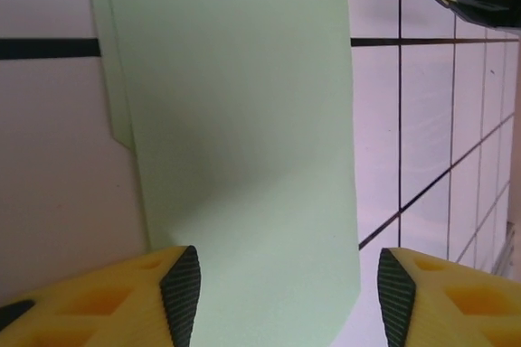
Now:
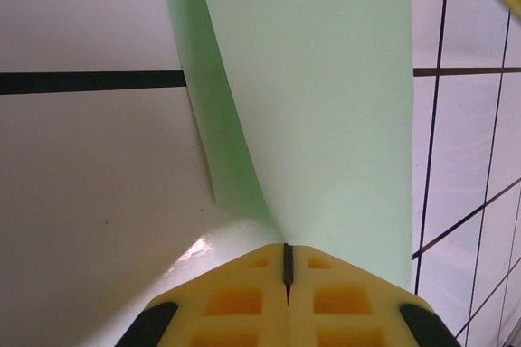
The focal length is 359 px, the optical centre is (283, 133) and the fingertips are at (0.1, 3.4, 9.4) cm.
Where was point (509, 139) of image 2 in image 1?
[466, 106]
